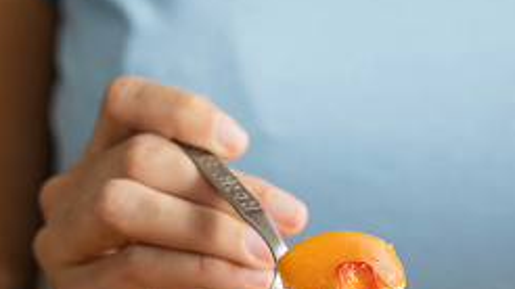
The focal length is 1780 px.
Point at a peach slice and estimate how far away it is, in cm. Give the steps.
Location: (342, 267)
Endpoints: (279, 267), (402, 267)
Size in pixels = 402 - 279 = 123 px
Actual size ≈ 3.9 cm
Depth = focal length · actual size / size in pixels = 1780 · 3.9 / 123 = 56.4 cm
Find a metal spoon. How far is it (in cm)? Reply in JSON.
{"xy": [266, 235], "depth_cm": 59.4}
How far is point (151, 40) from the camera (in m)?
0.798
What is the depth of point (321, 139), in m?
0.796
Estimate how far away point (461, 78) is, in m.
0.801
